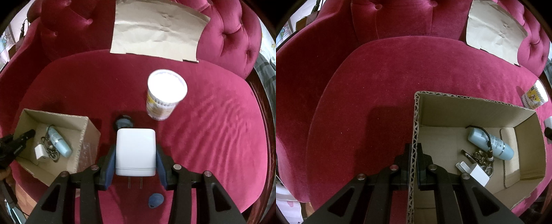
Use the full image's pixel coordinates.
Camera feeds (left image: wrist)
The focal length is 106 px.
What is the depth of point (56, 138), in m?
0.16
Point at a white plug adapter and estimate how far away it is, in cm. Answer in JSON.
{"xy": [135, 152], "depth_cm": 10.0}
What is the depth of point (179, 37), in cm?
26.7
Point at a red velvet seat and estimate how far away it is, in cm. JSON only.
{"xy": [215, 120], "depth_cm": 20.6}
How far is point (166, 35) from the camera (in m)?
0.27
